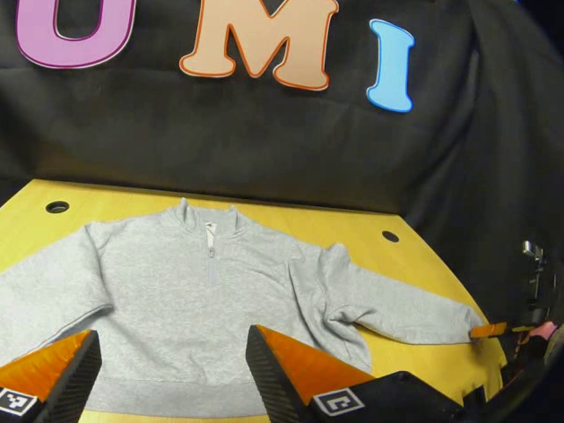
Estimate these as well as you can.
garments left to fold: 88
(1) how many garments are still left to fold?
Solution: 88 garments
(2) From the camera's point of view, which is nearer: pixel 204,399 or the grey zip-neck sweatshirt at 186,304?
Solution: pixel 204,399
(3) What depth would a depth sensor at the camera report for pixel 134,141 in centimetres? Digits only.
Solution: 55.1
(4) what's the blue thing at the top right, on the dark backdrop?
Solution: it's a blue letter i.
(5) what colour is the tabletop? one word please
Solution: yellow
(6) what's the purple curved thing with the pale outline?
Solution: a letter u
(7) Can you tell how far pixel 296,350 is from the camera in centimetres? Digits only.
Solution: 12.0
